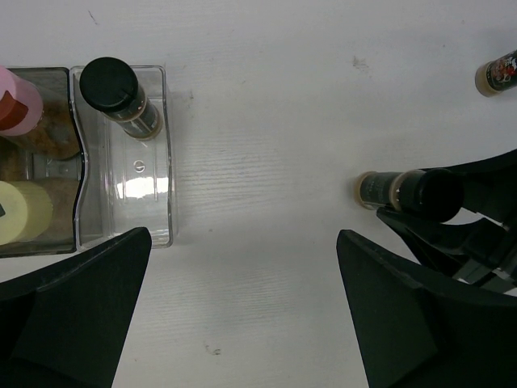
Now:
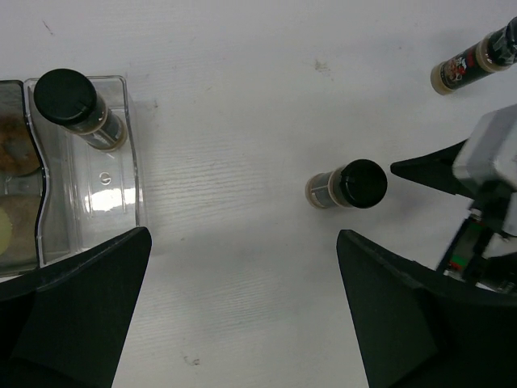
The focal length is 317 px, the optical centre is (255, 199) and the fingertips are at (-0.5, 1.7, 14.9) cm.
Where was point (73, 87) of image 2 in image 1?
[116, 76]
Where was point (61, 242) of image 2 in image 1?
[96, 226]
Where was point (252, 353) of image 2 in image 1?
[273, 348]
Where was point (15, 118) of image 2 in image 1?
[59, 104]
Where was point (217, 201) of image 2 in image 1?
[246, 195]
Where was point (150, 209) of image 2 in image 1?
[181, 199]
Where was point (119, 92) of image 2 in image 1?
[157, 82]
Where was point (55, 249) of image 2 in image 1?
[90, 232]
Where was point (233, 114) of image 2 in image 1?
[267, 108]
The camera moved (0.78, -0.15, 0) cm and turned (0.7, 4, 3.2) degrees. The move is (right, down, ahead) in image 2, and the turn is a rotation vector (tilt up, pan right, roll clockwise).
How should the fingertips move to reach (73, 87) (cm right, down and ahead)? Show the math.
Match in image 1: (116, 76)
Lens distortion: small, but there's too little parallax to triangulate reliably
Depth by eye ≈ 22.0 cm
Right of the camera ≈ -12.8 cm
Down from the camera ≈ -7.9 cm
Offset = (right, down, depth) - fingertips = (-12.8, -7.9, 22.0) - (-0.5, 1.7, 14.9) = (-12.3, -9.6, 7.1) cm
Is that point where the fingertips would close? no
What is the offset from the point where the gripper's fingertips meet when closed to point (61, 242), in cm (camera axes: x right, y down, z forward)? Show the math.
Match in image 1: (96, 226)
Lens distortion: small
With the camera's turn undone = (96, 226) rotated by (-0.7, -4, -3.2) degrees = (69, 241)
Shift in x = 69 - 61 = 8 px, too small to triangulate
Depth by eye ≈ 29.1 cm
Right of the camera ≈ -18.0 cm
Down from the camera ≈ 4.1 cm
Offset = (right, down, depth) - fingertips = (-18.0, 4.1, 29.1) - (-0.5, 1.7, 14.9) = (-17.5, 2.4, 14.2) cm
Is that point where the fingertips would close? no
